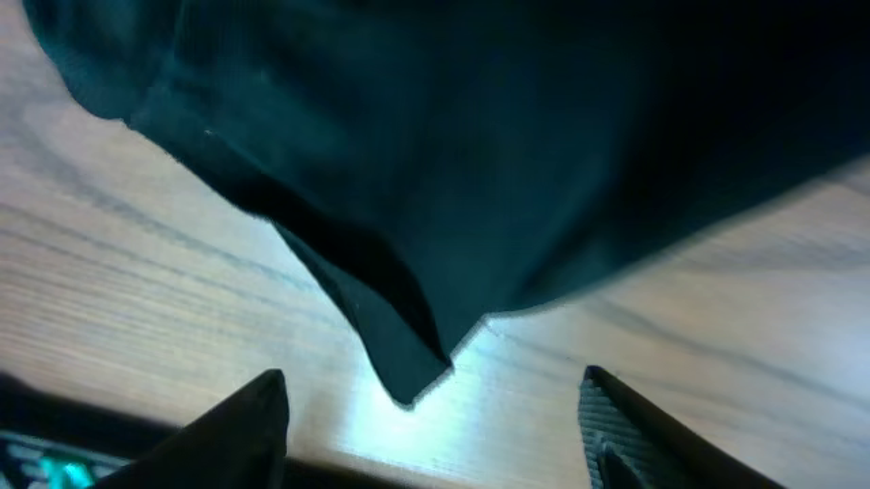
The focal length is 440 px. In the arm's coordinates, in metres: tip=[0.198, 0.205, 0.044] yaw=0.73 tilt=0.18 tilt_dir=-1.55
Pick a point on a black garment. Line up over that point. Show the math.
Black garment: pixel (479, 147)
Spot straight below the gripper: (448, 281)
Offset right in the picture ≈ 0.006 m
Offset up in the picture ≈ 0.040 m
Picture right, in the arm's axes = (cos(yaw), sin(yaw)) = (cos(0.73), sin(0.73)) = (0.745, 0.667)
Picture up, in the arm's axes = (-sin(yaw), cos(yaw)) = (-0.667, 0.745)
Move = offset right × picture right + offset up × picture up = 0.006 × (0.745, 0.667) + 0.040 × (-0.667, 0.745) = (-0.022, 0.034) m
Target = tip + move = (0.198, 0.205) + (-0.022, 0.034) = (0.176, 0.239) m
Length of the move = √((-0.022)² + 0.034²) = 0.040 m
Lined up before moving (within 0.02 m)? 0.040 ≥ 0.02, so no
